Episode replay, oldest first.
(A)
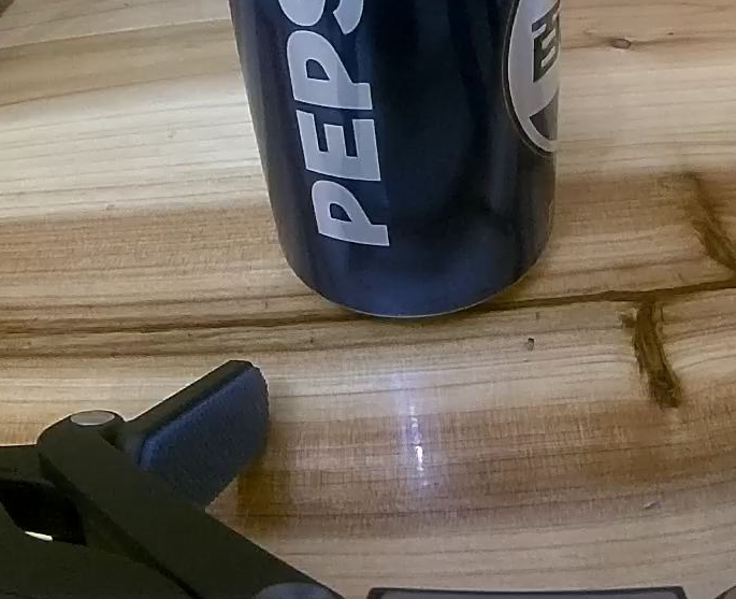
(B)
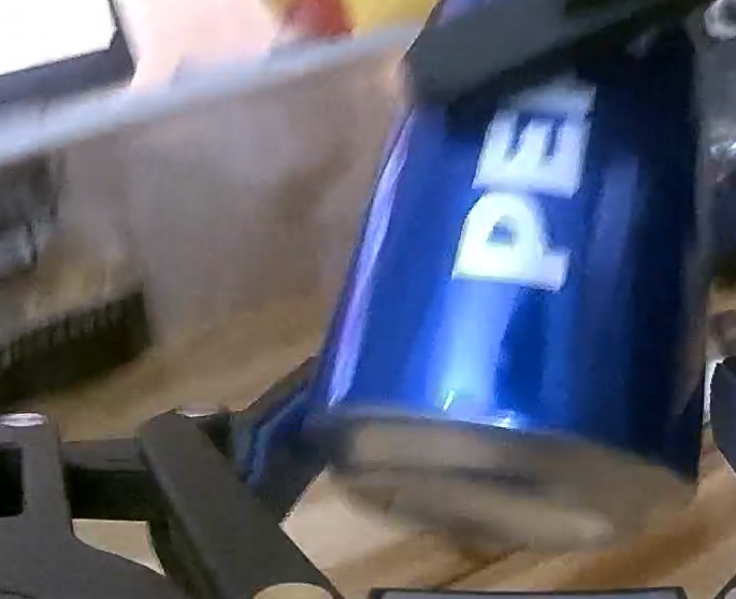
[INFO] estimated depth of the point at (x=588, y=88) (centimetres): 12.0
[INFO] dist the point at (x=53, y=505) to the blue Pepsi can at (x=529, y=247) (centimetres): 7.2
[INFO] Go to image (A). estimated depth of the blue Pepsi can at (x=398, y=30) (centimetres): 12.5
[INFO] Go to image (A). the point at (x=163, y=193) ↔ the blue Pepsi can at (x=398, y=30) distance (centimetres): 11.6
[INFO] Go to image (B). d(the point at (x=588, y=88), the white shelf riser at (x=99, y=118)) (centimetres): 25.9
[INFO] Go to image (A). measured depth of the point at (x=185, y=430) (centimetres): 11.8
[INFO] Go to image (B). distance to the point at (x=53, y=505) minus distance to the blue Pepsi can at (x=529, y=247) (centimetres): -3.2
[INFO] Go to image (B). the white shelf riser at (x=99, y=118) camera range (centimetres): 32.7
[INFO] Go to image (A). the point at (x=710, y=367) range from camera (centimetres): 15.7
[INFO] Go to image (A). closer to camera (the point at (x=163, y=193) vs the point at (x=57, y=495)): point at (x=57, y=495)
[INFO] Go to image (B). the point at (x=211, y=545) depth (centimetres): 7.6
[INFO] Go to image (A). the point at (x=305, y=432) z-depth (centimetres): 16.2
